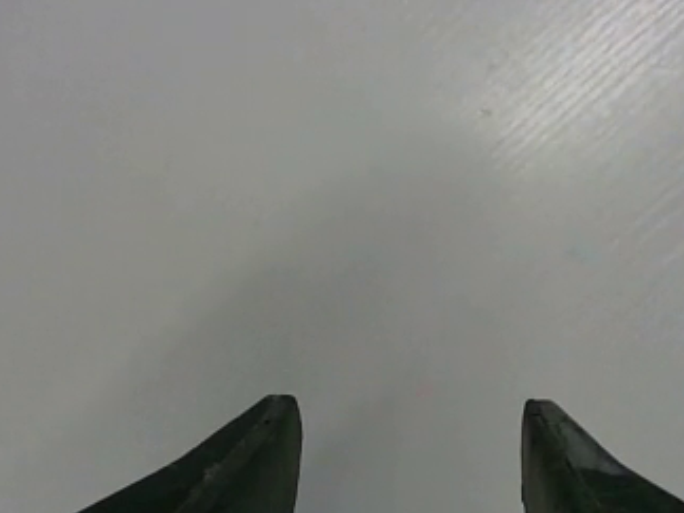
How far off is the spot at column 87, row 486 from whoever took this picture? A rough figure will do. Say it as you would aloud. thirty-one centimetres
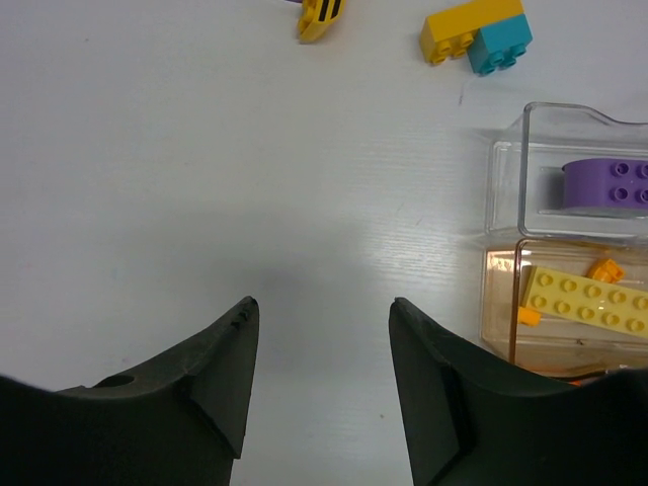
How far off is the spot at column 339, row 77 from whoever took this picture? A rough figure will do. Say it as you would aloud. thirty centimetres
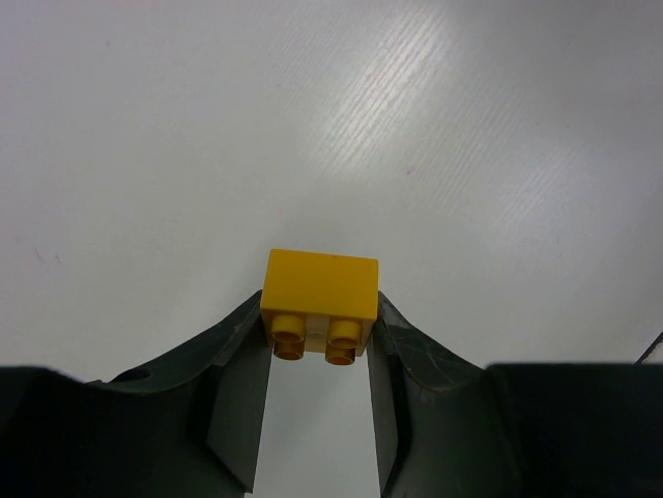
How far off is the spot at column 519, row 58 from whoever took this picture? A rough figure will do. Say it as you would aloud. thirty-one centimetres
